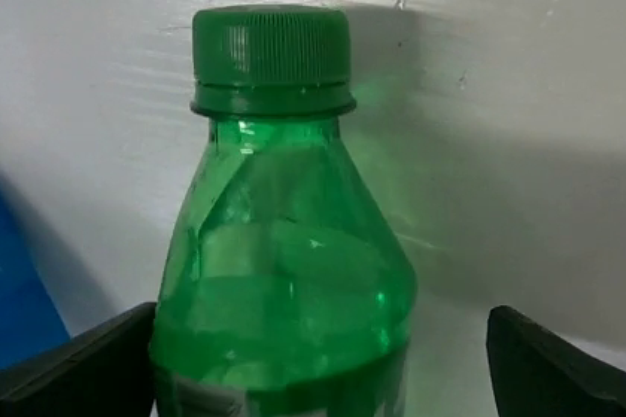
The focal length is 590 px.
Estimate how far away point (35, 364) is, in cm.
10.0
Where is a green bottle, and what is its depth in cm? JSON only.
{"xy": [282, 338], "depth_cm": 10.8}
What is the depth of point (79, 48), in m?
0.159
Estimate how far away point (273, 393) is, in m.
0.108
